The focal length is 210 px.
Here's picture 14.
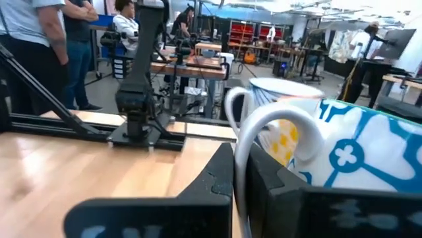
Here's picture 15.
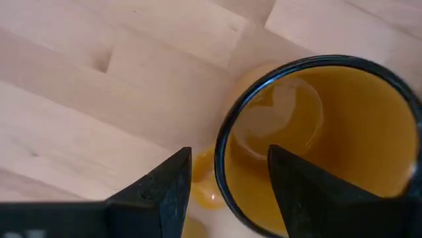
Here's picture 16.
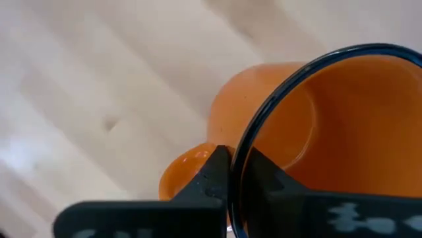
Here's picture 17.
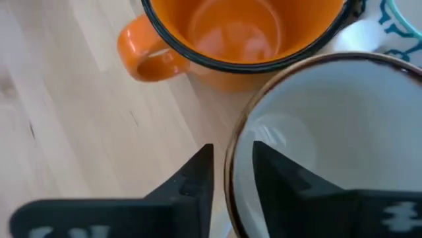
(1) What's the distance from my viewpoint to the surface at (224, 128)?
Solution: Close to 0.34 m.
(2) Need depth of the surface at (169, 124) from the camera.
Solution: I'd say 0.35 m.
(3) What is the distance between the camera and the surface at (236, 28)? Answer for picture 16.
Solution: 0.23 m, roughly.
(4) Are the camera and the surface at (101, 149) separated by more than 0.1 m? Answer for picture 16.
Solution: Yes
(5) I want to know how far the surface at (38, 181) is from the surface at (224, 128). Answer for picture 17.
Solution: Approximately 0.32 m.
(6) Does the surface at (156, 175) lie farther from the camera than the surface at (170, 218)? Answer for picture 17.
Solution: Yes
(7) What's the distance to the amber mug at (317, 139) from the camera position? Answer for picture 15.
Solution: About 0.19 m.
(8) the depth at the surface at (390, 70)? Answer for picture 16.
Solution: The surface at (390, 70) sits about 0.10 m away.
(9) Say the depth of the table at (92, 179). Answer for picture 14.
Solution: I'd estimate 0.44 m.
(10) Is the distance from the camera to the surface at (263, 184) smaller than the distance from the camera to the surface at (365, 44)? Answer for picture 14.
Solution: Yes
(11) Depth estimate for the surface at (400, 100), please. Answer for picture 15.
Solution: Estimated at 0.10 m.
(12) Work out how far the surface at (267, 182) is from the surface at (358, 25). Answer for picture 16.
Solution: Somewhere around 0.22 m.
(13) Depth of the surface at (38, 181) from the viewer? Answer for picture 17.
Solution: Somewhere near 0.35 m.
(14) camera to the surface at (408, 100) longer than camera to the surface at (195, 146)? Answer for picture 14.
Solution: Yes
